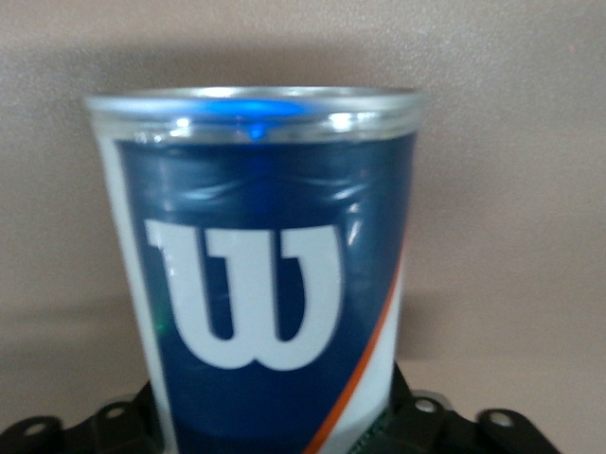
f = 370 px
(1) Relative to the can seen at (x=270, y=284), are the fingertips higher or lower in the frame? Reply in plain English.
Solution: The fingertips are lower in the frame.
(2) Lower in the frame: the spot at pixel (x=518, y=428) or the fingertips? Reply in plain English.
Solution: In the frame, the spot at pixel (x=518, y=428) appears lower than the fingertips.
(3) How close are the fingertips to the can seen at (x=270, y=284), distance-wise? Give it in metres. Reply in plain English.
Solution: The Euclidean distance from the gripper fingertips to the can seen at (x=270, y=284) is 0.076 metres.
